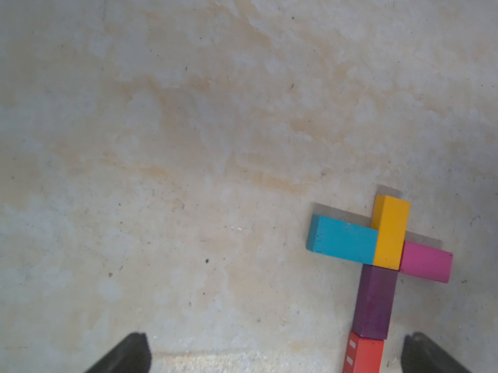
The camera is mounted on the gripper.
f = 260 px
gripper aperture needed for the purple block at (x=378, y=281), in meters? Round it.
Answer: Roughly 0.03 meters
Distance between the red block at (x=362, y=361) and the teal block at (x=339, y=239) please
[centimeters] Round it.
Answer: Roughly 10 centimeters
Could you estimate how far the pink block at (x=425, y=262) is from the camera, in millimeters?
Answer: Roughly 247 millimeters
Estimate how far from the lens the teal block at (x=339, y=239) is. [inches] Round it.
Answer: Roughly 9 inches
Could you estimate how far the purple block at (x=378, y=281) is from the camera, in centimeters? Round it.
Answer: Roughly 23 centimeters
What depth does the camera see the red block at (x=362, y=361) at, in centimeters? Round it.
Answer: Roughly 23 centimeters
